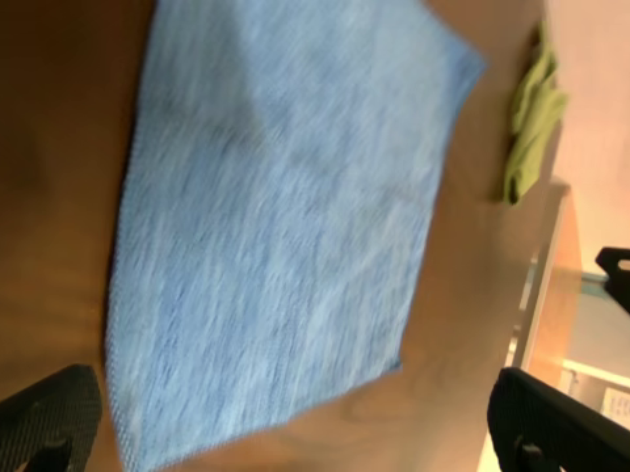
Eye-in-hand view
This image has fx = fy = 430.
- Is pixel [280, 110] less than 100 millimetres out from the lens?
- No
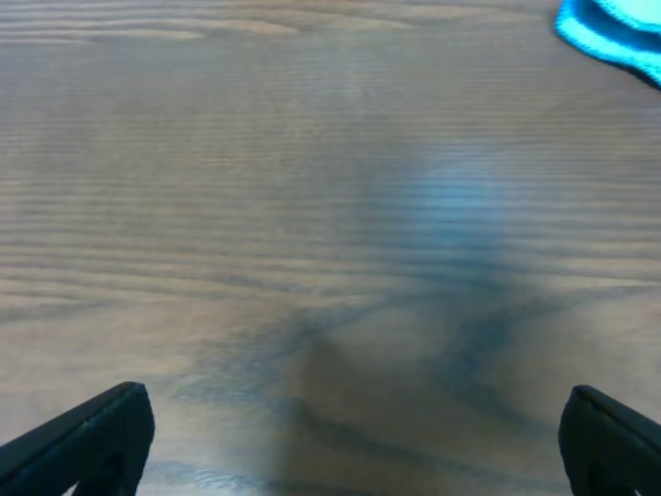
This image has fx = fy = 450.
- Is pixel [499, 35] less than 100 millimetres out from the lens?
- No
